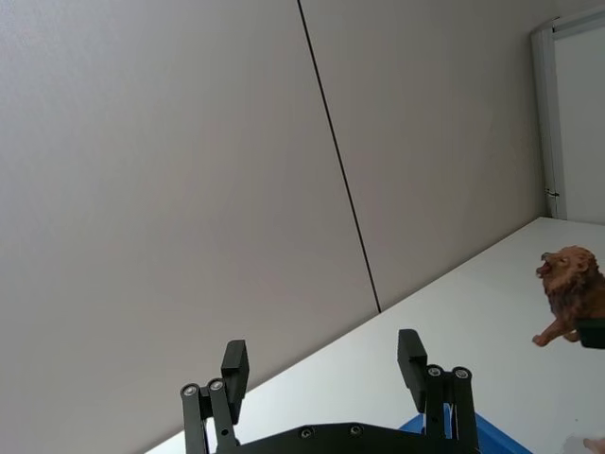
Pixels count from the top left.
The photo places point <540, 32> at a depth of 643mm.
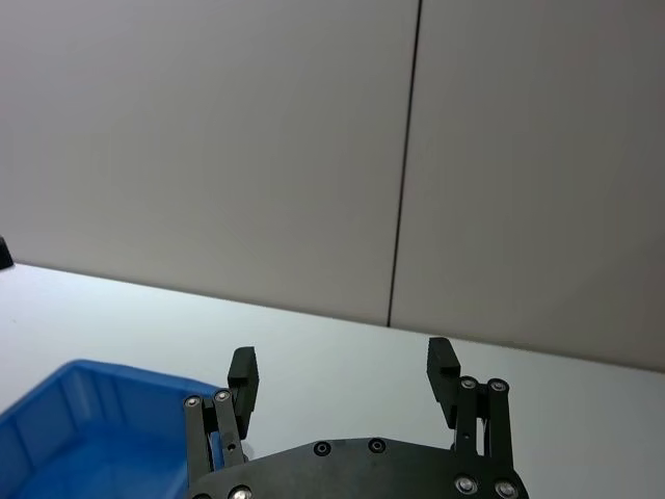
The photo places point <445, 101> at a depth of 459mm.
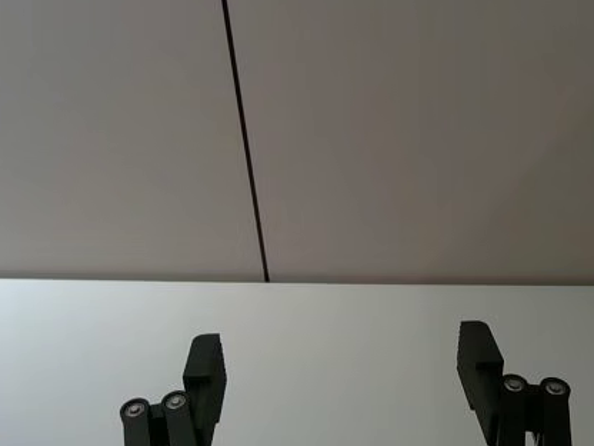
The photo places point <547, 438> at a depth of 136mm.
